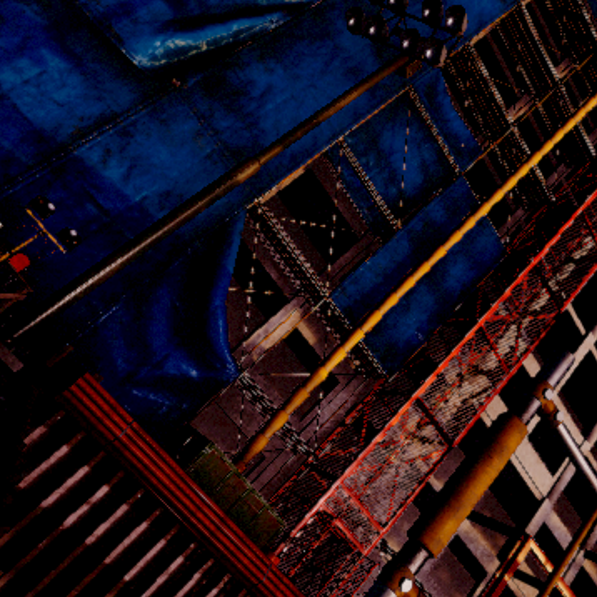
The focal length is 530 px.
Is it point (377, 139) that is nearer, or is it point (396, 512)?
point (396, 512)

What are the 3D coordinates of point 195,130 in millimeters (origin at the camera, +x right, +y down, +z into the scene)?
(-3061, -5107, 17143)

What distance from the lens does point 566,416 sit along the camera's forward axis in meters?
25.9

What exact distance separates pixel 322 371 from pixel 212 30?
11015mm

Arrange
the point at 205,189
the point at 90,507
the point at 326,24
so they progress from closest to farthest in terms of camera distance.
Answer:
1. the point at 90,507
2. the point at 205,189
3. the point at 326,24

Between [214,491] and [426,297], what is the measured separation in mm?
10888

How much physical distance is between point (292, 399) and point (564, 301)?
13324 mm

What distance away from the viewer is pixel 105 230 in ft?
52.2

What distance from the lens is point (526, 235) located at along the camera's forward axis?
24906 millimetres

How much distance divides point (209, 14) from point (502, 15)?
13352mm

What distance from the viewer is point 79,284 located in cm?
975

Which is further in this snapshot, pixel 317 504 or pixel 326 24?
pixel 326 24

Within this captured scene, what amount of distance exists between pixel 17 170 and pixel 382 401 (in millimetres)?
14423

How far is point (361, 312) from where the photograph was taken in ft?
62.7

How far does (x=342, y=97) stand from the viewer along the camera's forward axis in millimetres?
12193

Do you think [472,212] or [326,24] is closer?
[326,24]

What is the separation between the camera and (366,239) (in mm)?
21447

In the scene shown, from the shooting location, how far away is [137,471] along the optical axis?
10227mm

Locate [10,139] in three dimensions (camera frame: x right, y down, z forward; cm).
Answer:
(-744, -412, 1515)

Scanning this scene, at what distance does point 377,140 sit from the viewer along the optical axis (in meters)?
20.4

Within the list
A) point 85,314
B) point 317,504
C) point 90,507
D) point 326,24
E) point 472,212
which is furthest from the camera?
point 472,212

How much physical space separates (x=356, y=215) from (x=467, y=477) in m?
25.6

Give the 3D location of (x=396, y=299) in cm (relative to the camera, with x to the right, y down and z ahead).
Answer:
(359, 6, 1908)
